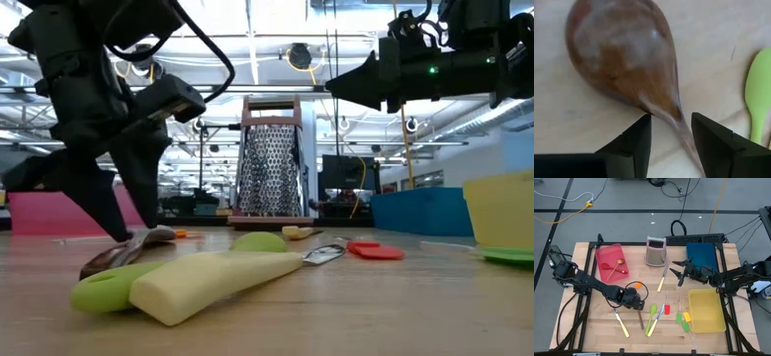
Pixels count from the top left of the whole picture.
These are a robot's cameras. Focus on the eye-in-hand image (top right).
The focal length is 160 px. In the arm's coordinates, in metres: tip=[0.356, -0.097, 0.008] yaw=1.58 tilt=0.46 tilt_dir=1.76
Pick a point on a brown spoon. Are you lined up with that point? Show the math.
Brown spoon: at (624, 54)
Where the gripper would land: (665, 114)
Offset right in the picture: about -0.028 m
Offset up in the picture: about 0.043 m
Picture right, in the arm's axes = (cos(yaw), sin(yaw)) = (cos(1.58), sin(1.58)) = (-0.009, 1.000)
Picture up, in the arm's axes = (-sin(yaw), cos(yaw)) = (-1.000, -0.009)
Move = offset right * picture right + offset up * picture up = -0.028 * (-0.009, 1.000) + 0.043 * (-1.000, -0.009) = (-0.043, -0.028) m
New position = tip + move = (0.356, -0.097) + (-0.043, -0.028) = (0.313, -0.125) m
Length of the move = sqrt((-0.043)^2 + (-0.028)^2) = 0.051 m
Lined up (within 0.02 m)? 0.051 >= 0.02, so no
